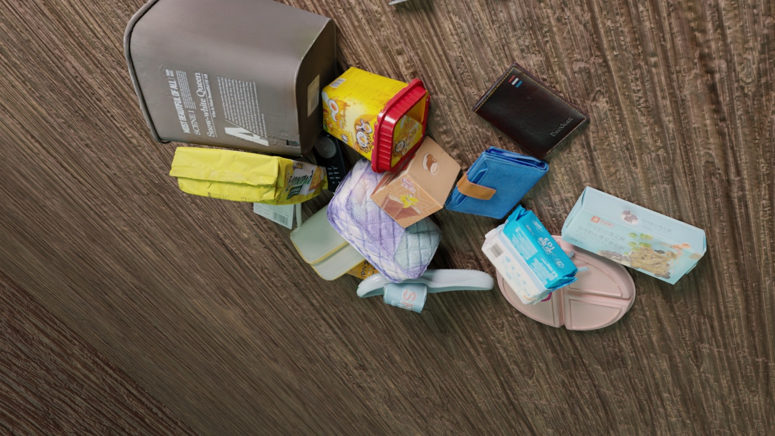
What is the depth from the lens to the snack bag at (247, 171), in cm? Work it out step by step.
Opposite edges: (170, 168), (326, 188)
Actual size across the line of sight ≈ 23.6 cm
Size in pixels = √((326 - 170)² + (188 - 168)²) = 157 px
Focal length ≈ 560 px
Depth = focal length · actual size / size in pixels = 560 · 23.6 / 157 = 84.2 cm
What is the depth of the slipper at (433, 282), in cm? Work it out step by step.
Opposite edges: (356, 293), (494, 283)
Actual size across the line of sight ≈ 24.6 cm
Size in pixels = √((494 - 356)² + (293 - 283)²) = 138 px
Depth = focal length · actual size / size in pixels = 560 · 24.6 / 138 = 99.8 cm
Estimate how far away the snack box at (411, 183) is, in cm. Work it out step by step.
Opposite edges: (389, 215), (449, 155)
Actual size across the line of sight ≈ 13.1 cm
Size in pixels = √((449 - 389)² + (215 - 155)²) = 85 px
Depth = focal length · actual size / size in pixels = 560 · 13.1 / 85 = 86.3 cm
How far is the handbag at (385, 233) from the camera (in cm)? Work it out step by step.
Opposite edges: (338, 185), (427, 269)
Actual size across the line of sight ≈ 19.9 cm
Size in pixels = √((427 - 338)² + (269 - 185)²) = 122 px
Depth = focal length · actual size / size in pixels = 560 · 19.9 / 122 = 91.3 cm
